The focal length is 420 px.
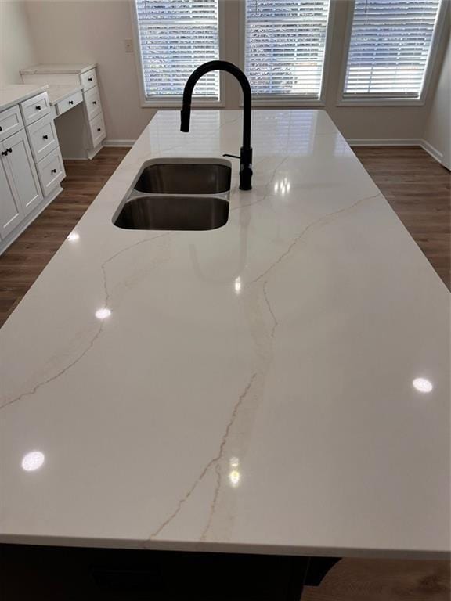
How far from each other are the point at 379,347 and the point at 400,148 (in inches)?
197

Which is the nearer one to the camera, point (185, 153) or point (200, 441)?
point (200, 441)

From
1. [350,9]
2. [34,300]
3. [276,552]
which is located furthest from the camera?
[350,9]

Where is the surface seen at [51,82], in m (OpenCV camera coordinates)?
(-1.81, -2.26, 4.31)

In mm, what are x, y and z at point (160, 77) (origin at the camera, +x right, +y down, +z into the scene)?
(-753, -2576, 4785)

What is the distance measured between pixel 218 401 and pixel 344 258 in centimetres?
59

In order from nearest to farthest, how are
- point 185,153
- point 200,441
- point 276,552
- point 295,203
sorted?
point 276,552, point 200,441, point 295,203, point 185,153

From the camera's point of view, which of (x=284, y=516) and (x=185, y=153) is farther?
(x=185, y=153)

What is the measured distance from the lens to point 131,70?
15.6ft

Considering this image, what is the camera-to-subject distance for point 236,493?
1.97 feet

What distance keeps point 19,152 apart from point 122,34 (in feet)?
7.33

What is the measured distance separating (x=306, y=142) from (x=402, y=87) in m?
3.64

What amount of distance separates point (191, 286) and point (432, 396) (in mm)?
572

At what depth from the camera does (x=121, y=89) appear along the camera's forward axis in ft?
15.9

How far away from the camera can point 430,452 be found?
0.65m

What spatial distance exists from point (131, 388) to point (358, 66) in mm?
5092

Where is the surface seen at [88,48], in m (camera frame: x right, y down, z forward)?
(-1.53, -2.81, 4.63)

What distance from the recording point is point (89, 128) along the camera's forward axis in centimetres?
462

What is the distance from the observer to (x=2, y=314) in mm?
2510

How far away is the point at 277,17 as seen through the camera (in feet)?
14.5

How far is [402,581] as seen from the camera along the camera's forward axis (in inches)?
55.3

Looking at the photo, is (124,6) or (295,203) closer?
(295,203)

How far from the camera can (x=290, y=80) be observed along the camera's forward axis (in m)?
4.77
